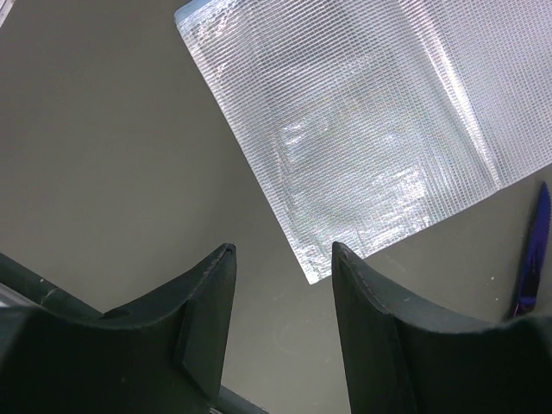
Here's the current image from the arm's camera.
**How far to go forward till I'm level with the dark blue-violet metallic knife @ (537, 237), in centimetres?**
9.1

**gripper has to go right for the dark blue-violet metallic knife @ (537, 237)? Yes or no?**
Yes.

